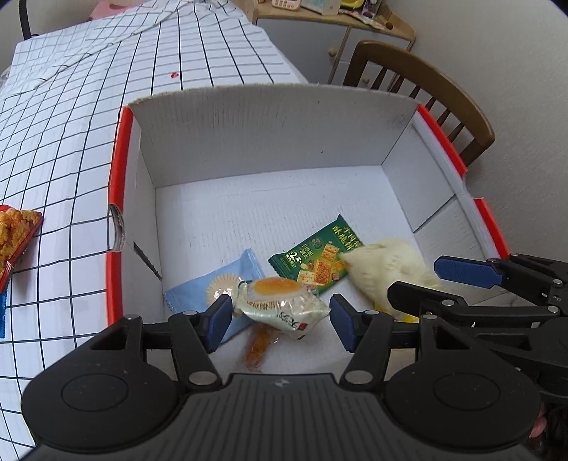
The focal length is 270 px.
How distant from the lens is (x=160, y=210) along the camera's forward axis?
0.243m

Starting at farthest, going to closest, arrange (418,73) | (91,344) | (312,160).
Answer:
1. (418,73)
2. (312,160)
3. (91,344)

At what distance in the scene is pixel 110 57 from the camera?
0.372 m

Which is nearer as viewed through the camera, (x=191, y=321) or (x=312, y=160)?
(x=191, y=321)

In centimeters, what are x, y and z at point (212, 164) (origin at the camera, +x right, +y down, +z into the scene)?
(-6.8, -7.1, 25.0)

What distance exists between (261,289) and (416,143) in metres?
0.227

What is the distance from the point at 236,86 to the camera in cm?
18.2

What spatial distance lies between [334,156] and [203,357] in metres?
0.264

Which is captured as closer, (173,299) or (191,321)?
(191,321)

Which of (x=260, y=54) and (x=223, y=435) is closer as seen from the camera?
(x=223, y=435)

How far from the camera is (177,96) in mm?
171

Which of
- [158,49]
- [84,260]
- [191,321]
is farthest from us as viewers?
[158,49]

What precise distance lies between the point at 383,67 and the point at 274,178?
1.977ft

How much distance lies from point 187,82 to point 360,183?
0.998 ft

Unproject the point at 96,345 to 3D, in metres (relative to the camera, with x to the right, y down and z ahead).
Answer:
(-0.062, 0.036, 0.067)

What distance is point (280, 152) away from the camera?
26.2cm

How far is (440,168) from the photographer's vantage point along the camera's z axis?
223 millimetres

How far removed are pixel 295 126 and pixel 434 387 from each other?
0.768 ft

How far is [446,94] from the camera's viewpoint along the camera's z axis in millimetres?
543

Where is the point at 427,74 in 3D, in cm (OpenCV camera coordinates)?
(39.5, -43.9, 54.0)

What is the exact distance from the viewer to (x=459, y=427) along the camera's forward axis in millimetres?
35

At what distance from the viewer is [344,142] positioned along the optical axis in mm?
270

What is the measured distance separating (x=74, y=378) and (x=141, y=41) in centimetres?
65.1
